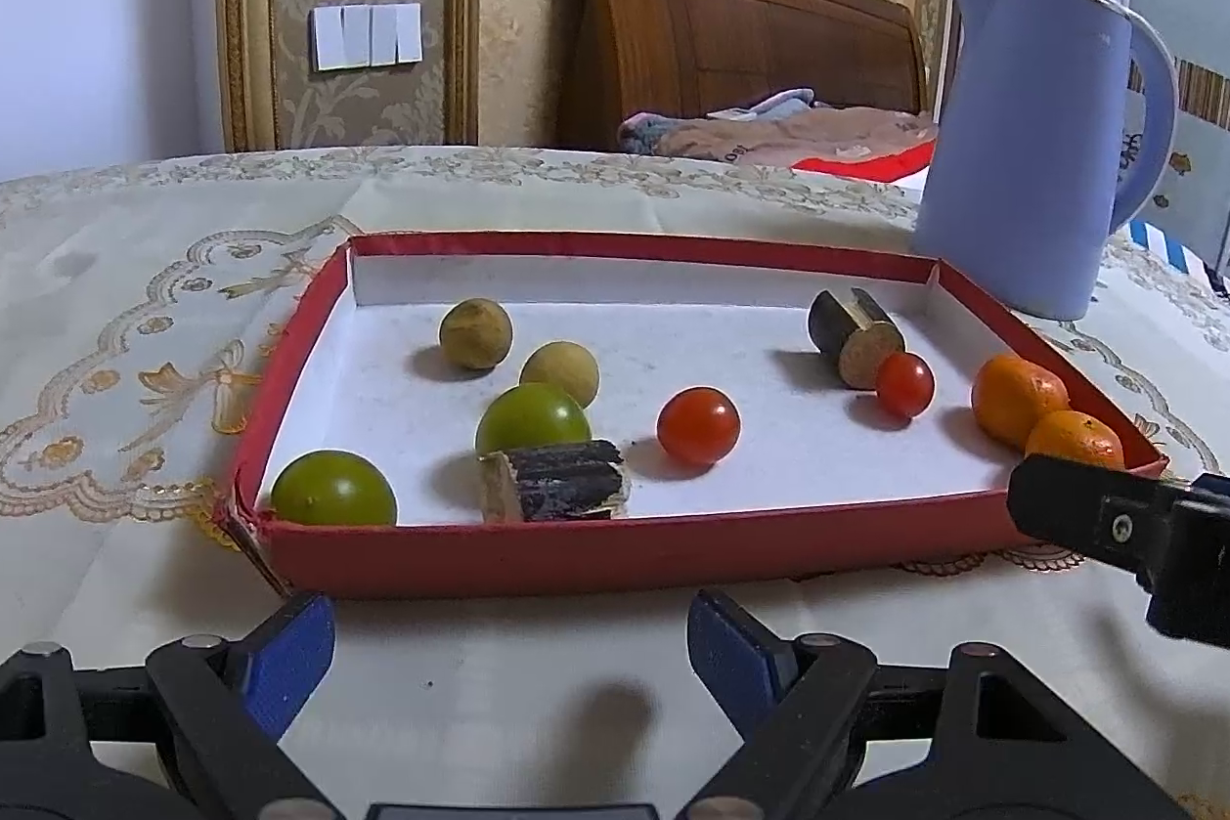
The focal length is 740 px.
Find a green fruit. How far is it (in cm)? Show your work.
Position in the image: (326, 488)
Edges: (271, 487), (389, 487)
Span in the image = 389 - 271 = 118 px
Actual span ~ 3.1 cm
Depth = focal length * actual span / span in the image = 740 * 3.1 / 118 = 19.4 cm
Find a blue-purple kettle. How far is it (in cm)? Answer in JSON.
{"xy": [1021, 201], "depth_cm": 37.8}
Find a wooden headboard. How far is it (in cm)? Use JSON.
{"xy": [695, 21], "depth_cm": 126.1}
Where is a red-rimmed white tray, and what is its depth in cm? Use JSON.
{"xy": [825, 484], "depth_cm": 23.7}
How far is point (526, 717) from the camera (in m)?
0.162
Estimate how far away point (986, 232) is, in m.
0.402
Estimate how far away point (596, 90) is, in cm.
118.0
